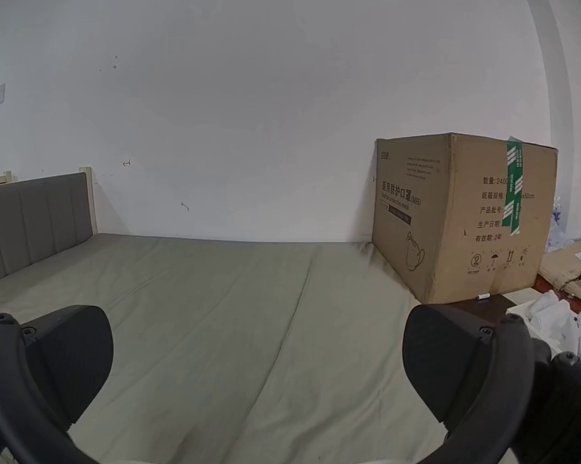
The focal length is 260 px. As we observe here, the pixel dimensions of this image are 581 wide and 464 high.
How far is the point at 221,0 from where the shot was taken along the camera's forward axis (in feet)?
2.951

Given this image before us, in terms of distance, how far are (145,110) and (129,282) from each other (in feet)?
2.812

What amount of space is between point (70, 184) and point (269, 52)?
1.190 metres

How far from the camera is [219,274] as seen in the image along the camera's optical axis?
90.6 cm

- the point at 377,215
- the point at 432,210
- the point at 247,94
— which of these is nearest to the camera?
the point at 432,210

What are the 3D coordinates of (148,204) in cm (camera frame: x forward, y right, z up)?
(120.4, -72.7, 12.1)

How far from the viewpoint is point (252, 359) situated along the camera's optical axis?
52.2 cm

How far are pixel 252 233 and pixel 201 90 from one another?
74.2cm

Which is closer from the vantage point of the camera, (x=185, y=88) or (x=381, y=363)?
(x=381, y=363)

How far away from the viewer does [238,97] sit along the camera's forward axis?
106.5 cm

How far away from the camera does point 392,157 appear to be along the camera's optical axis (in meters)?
0.985

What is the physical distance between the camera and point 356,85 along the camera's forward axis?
3.483ft

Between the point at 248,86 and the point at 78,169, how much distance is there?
1.091 meters

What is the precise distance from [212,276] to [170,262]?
217 millimetres

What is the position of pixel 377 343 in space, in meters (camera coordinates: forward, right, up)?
(0.577, 0.208, -0.268)

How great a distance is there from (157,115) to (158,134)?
0.099 m

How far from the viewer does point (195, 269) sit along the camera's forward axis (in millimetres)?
919

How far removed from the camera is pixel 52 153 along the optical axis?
3.566 ft

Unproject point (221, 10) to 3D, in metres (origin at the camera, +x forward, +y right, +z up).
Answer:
(0.920, -0.311, 1.070)

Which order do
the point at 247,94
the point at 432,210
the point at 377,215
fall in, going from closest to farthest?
the point at 432,210
the point at 247,94
the point at 377,215

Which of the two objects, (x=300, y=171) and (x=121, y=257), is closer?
(x=121, y=257)

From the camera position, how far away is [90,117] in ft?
3.428
